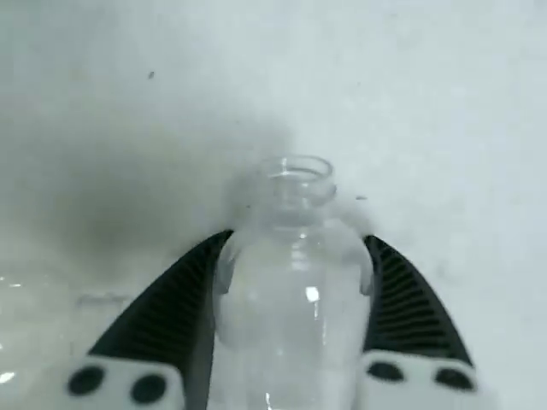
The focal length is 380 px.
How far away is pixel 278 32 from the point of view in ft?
0.31

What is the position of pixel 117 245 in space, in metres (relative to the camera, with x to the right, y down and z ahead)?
(-0.049, 0.012, 0.115)

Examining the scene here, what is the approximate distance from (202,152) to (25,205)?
5.3 centimetres

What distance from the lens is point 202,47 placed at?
0.10 metres

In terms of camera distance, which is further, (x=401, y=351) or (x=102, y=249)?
(x=102, y=249)

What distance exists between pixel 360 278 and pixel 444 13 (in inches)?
2.92

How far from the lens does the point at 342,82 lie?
0.10m

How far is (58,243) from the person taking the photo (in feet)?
0.38

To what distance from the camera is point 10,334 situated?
12.7 cm

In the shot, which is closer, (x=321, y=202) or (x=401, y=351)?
(x=401, y=351)

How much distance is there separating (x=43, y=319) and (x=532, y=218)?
0.15 m

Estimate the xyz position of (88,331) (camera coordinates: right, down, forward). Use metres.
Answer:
(-0.063, 0.041, 0.127)

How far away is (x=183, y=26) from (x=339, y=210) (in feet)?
0.21

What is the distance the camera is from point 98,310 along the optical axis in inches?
4.86

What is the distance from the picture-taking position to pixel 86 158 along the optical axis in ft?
0.34

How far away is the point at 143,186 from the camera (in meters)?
0.11

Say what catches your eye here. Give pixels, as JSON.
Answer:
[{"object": "bottle", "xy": [295, 299]}]
